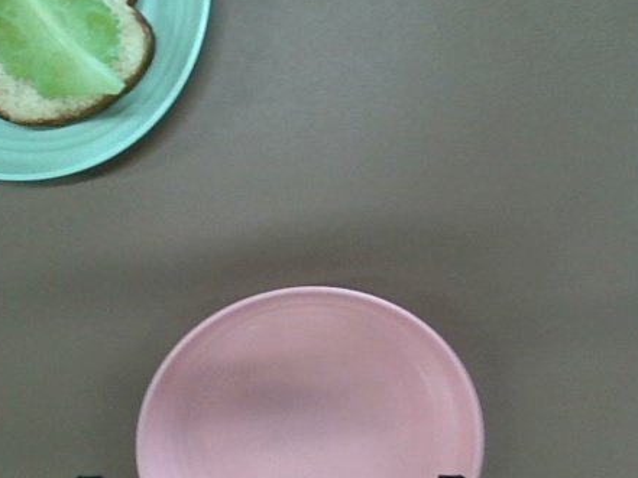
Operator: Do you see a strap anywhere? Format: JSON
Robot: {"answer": false}
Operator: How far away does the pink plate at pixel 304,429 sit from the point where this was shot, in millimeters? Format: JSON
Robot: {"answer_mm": 337}
